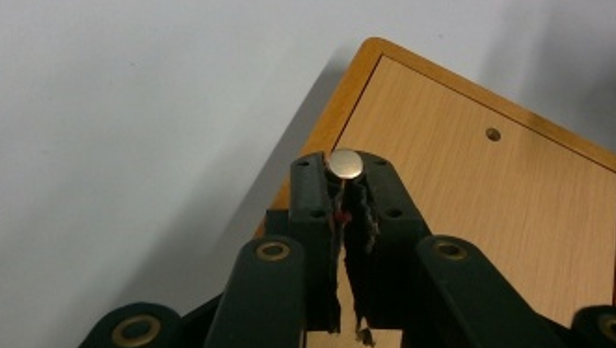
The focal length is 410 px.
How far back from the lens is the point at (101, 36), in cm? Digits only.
14.5
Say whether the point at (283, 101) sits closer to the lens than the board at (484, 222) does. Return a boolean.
false
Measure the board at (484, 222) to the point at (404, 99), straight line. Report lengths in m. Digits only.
0.051
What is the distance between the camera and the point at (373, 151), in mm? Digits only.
133
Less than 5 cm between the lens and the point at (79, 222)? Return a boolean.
false
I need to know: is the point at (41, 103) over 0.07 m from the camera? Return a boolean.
true
